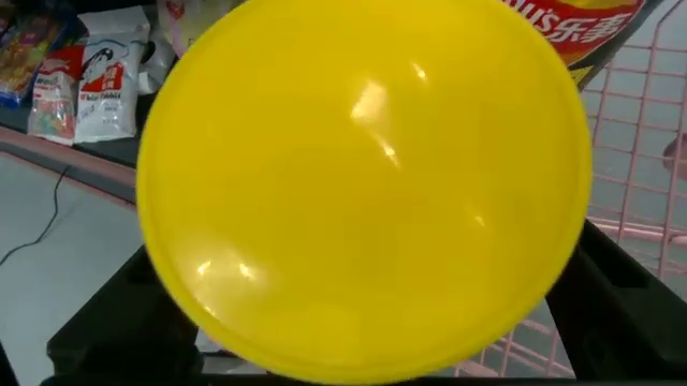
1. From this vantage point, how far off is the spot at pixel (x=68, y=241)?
122.9 centimeters.
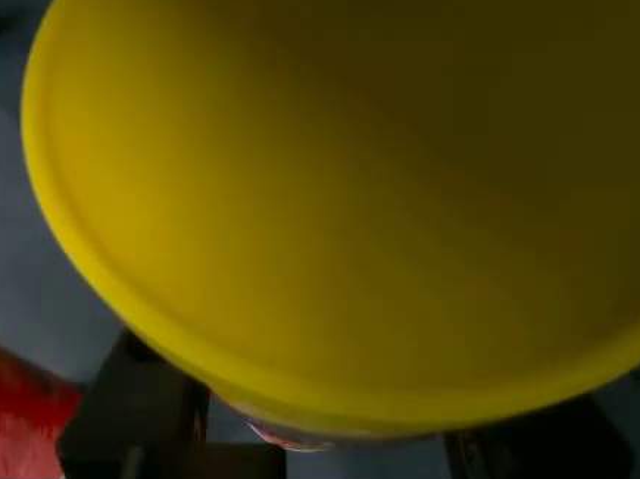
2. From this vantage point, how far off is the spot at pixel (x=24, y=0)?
44.5 centimeters.
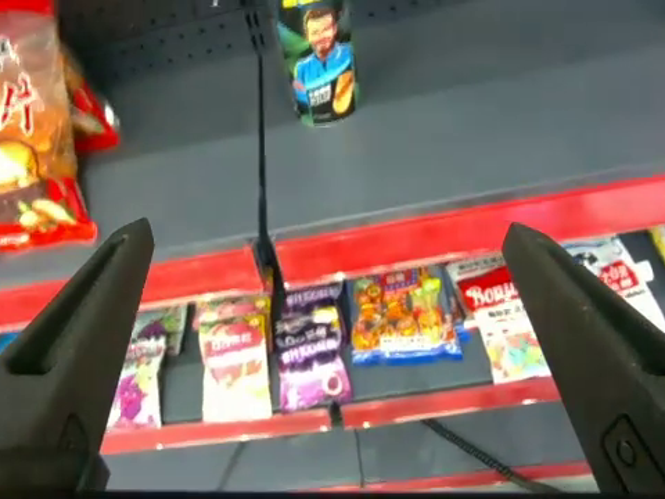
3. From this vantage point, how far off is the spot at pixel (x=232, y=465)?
101.3 centimeters.
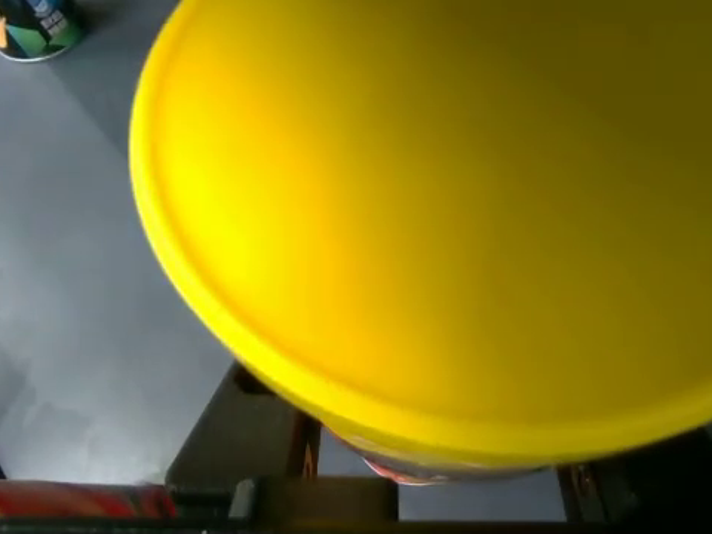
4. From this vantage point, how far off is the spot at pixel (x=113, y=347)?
27.0 centimeters.
